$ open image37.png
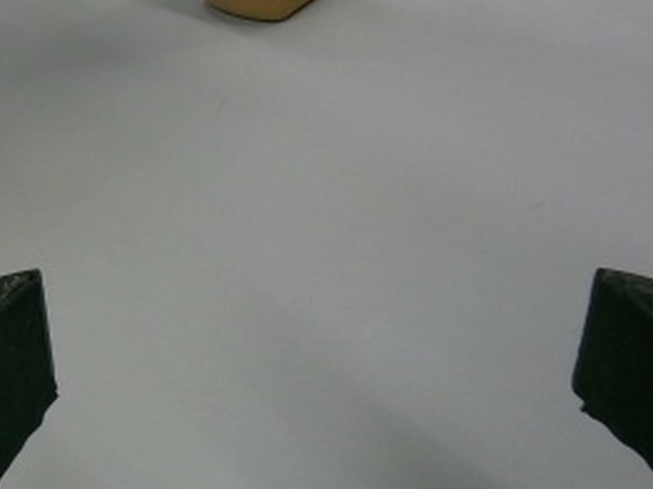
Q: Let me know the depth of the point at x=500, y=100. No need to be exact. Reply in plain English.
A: The camera is 0.24 meters from the point at x=500, y=100.
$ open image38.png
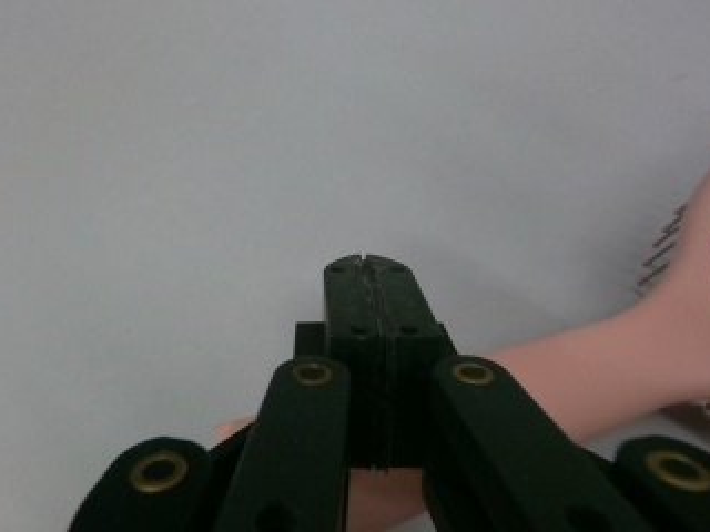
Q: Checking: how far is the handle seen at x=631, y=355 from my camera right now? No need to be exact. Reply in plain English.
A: Somewhere near 0.09 meters.
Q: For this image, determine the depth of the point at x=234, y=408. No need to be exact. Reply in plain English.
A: It's 0.12 meters away.
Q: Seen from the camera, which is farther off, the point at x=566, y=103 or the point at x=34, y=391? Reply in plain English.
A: The point at x=566, y=103 is the farther one.
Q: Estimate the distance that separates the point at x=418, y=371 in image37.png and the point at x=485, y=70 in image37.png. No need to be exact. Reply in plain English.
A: It comes to 0.16 meters.
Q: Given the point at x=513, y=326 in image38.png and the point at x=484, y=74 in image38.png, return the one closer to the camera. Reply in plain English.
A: The point at x=513, y=326 in image38.png, by the look of it.
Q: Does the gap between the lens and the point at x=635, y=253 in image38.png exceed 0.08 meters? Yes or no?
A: Yes.
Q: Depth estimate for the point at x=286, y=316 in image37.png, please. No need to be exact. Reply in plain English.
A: The camera is 0.18 meters from the point at x=286, y=316 in image37.png.
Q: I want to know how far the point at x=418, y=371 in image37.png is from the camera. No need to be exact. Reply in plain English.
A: The camera is 0.16 meters from the point at x=418, y=371 in image37.png.
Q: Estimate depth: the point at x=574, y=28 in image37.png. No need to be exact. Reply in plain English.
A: 0.27 meters or so.
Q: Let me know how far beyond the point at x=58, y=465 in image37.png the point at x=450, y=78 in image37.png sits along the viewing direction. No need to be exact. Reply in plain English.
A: It's 0.11 meters farther away.
